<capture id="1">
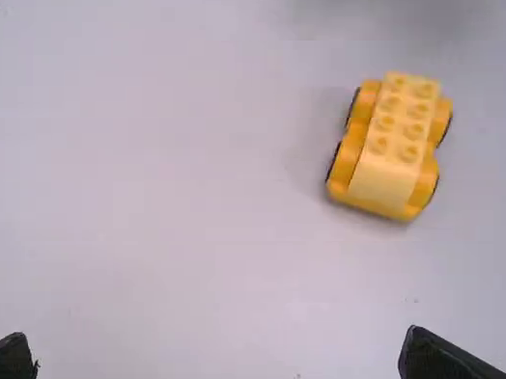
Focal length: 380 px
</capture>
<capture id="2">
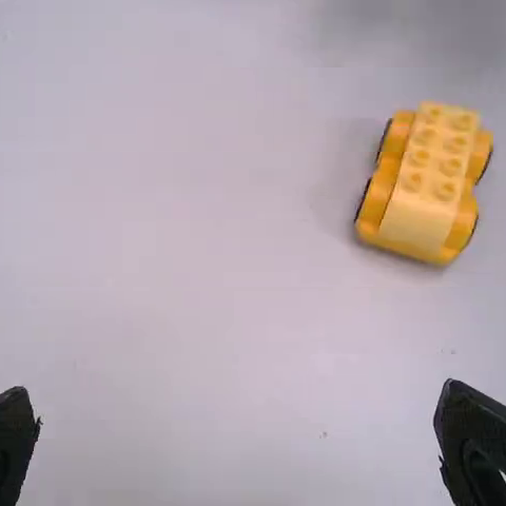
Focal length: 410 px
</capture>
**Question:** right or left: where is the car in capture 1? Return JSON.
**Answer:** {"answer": "right"}

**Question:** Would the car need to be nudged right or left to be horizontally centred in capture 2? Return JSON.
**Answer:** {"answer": "left"}

